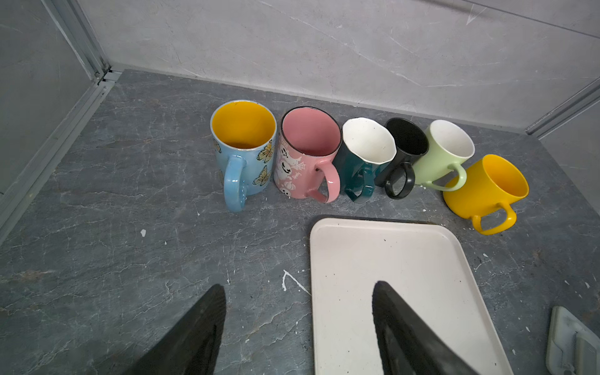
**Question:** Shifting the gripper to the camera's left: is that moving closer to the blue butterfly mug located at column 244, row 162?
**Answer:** yes

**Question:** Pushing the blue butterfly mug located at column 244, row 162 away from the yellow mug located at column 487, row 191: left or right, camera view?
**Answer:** left

